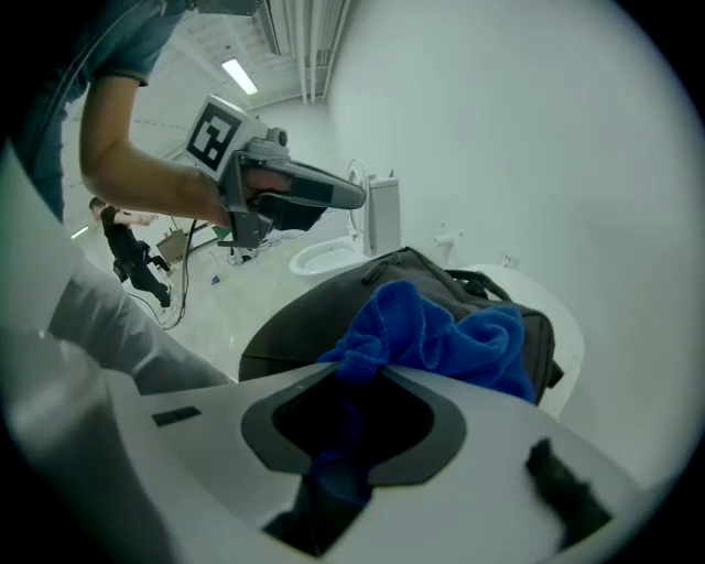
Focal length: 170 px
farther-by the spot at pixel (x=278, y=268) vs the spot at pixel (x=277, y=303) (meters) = 0.48
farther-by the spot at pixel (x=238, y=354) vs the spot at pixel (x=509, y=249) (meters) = 0.45
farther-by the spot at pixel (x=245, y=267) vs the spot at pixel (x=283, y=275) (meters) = 0.35
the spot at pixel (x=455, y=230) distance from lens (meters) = 0.76
